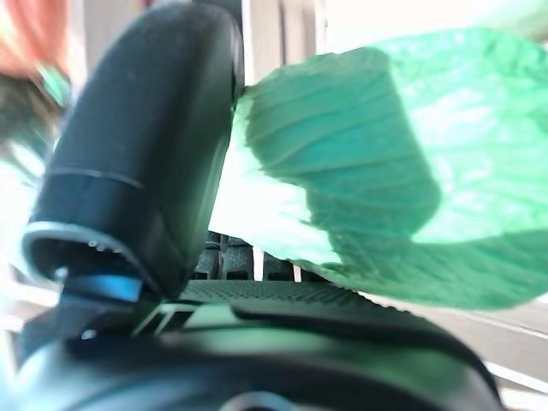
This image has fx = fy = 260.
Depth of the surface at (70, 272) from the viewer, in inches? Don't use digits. Two inches
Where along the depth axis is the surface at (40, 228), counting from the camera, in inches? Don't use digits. Two inches
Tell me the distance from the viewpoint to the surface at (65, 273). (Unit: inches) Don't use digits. Two inches
